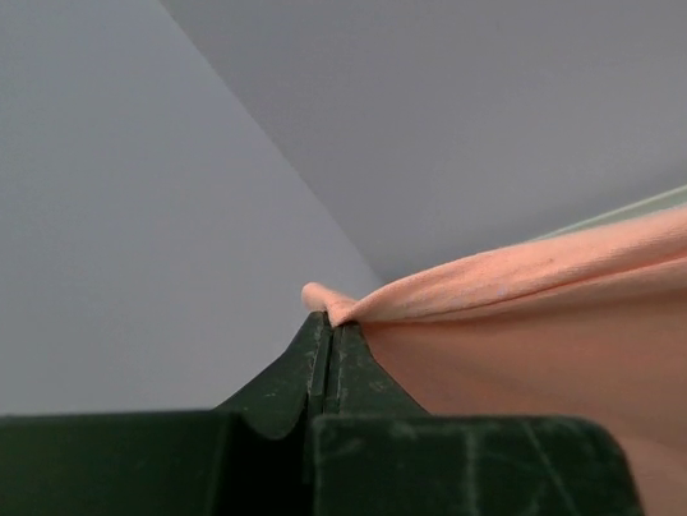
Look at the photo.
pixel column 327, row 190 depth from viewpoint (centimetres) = 79
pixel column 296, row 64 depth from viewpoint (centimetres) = 64
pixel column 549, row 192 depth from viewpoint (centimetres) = 77
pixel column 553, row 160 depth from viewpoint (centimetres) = 73
